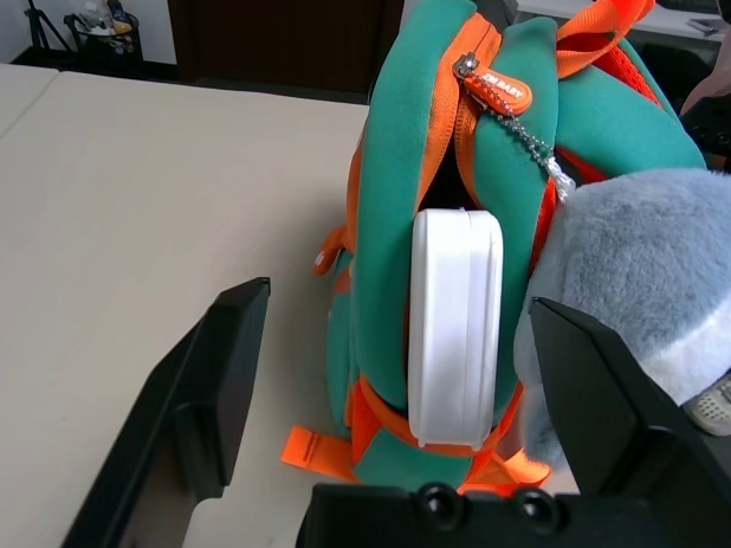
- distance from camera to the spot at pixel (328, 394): 33.8 centimetres
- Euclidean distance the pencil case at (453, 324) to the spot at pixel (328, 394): 20.3 centimetres
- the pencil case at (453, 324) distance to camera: 15.7 centimetres
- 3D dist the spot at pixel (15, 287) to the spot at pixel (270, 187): 23.2 centimetres
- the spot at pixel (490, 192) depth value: 16.4 centimetres
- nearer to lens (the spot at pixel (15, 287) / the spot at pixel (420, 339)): the spot at pixel (420, 339)
